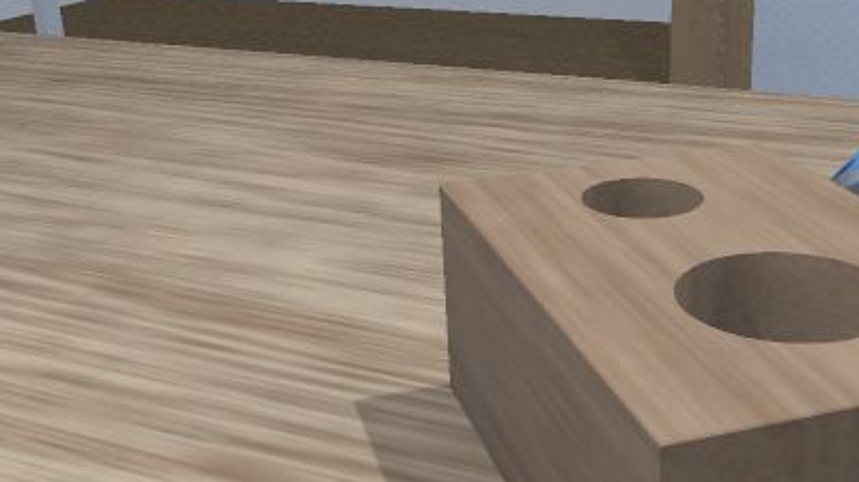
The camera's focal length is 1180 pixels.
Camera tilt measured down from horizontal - 21°
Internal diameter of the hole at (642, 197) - 3.6 centimeters
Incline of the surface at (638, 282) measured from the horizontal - 0°
